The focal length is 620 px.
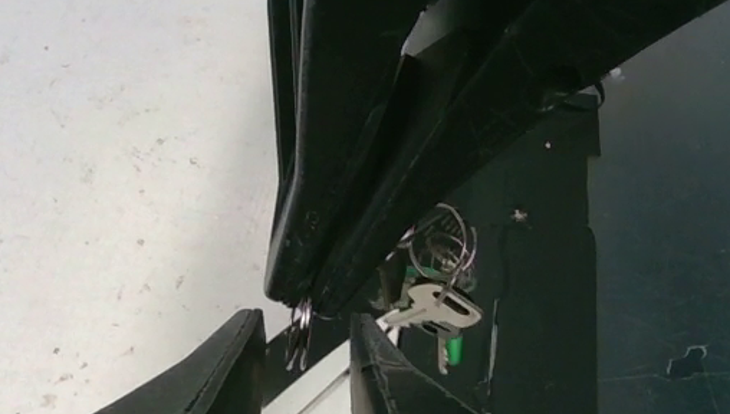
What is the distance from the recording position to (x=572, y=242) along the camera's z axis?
0.464 meters

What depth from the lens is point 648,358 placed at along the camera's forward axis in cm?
42.4

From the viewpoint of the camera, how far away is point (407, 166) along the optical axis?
11.6cm

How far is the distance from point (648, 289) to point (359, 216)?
38.5 cm

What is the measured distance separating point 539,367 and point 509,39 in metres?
0.355

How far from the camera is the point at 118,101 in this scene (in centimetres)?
50.7

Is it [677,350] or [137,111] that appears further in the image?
[137,111]

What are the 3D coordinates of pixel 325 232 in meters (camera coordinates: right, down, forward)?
(-0.008, 0.005, 0.128)

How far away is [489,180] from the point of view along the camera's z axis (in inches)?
19.19

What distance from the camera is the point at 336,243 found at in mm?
134

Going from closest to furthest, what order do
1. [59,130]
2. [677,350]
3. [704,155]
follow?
[677,350] < [59,130] < [704,155]

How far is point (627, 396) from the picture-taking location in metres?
0.408

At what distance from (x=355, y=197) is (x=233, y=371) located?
0.042 m

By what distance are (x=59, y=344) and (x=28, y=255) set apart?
2.99 inches

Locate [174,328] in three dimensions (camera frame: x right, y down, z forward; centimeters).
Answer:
(-12.9, 8.2, 40.9)

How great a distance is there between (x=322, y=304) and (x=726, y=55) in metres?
0.573

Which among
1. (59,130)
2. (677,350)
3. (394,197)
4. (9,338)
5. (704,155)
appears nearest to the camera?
(394,197)

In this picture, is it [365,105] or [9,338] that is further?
[9,338]

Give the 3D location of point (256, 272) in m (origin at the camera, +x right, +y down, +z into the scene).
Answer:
(-0.077, 0.047, 0.436)

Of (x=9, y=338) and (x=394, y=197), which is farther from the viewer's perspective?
(x=9, y=338)

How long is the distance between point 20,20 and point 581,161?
0.498 m

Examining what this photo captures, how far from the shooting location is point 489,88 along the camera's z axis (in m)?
0.103

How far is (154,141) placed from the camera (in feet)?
1.603
